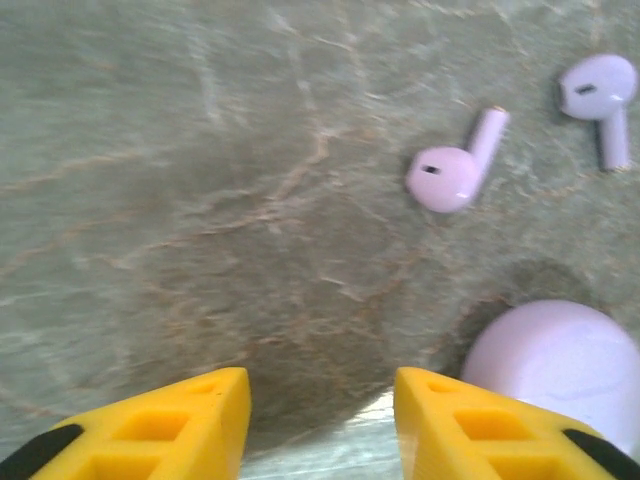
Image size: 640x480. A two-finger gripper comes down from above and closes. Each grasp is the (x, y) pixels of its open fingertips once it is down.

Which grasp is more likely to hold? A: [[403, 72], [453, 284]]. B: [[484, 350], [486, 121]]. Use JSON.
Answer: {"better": "A", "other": "slips"}

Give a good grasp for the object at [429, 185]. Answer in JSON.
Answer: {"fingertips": [[425, 104], [438, 255]]}

